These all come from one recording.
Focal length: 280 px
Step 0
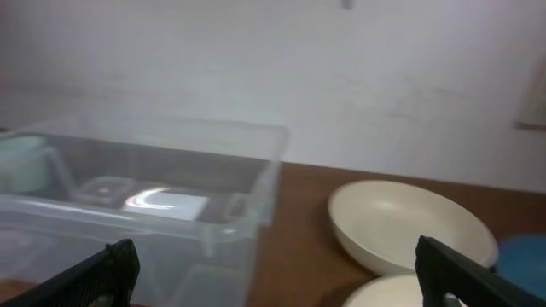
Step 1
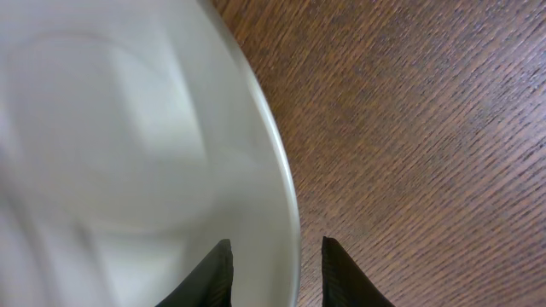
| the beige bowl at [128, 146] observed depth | 12.1 cm |
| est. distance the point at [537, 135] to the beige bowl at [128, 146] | 15.1 cm |
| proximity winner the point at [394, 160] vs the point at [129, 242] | the point at [394, 160] |
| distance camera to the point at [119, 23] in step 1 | 10.1 cm |
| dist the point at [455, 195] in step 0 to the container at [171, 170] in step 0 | 54.2 cm |
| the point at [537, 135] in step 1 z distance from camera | 8.8 cm |
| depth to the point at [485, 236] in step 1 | 10.3 cm |
